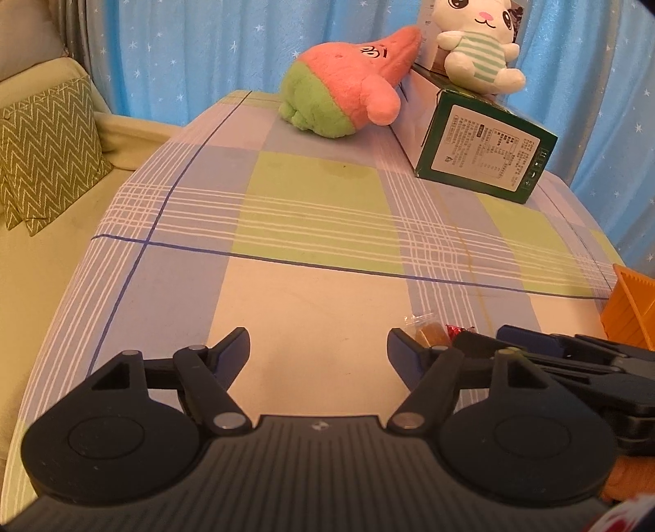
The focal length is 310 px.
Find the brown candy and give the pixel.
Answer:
(430, 332)

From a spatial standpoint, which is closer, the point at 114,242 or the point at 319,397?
the point at 319,397

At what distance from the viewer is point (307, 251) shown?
0.256m

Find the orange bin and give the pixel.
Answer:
[632, 305]

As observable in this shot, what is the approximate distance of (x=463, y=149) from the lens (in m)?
0.345

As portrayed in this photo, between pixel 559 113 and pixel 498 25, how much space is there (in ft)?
1.467

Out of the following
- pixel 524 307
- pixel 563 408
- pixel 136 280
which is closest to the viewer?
pixel 563 408

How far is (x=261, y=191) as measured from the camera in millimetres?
300

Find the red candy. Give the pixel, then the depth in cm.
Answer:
[458,329], 19.9 cm

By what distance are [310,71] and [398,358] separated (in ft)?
1.237

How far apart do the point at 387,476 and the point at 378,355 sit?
161 millimetres

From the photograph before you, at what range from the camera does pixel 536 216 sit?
1.261 ft

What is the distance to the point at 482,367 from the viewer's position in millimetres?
85

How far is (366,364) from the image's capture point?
0.195 meters

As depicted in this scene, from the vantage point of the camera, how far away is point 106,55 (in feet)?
2.334

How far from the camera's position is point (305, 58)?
14.22 inches

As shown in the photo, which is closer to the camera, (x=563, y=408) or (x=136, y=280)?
(x=563, y=408)

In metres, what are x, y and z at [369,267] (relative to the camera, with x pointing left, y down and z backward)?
(-0.042, 0.007, -0.255)

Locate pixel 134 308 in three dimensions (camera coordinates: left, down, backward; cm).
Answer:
(13.3, 3.5, -19.0)

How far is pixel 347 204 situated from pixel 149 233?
19.3cm
